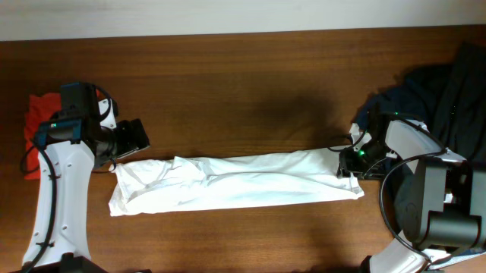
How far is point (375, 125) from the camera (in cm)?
69.9
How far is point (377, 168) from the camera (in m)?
0.838
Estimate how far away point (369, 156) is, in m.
0.785
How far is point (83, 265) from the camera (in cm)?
39.9
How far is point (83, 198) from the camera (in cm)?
49.1
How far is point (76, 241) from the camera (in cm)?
42.9
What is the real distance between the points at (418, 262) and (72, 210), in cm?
52.9
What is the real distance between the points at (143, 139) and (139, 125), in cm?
3.3
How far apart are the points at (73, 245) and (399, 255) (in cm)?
50.0
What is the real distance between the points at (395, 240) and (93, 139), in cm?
53.3
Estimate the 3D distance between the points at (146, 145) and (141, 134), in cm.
2.5
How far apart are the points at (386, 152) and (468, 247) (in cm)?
28.4
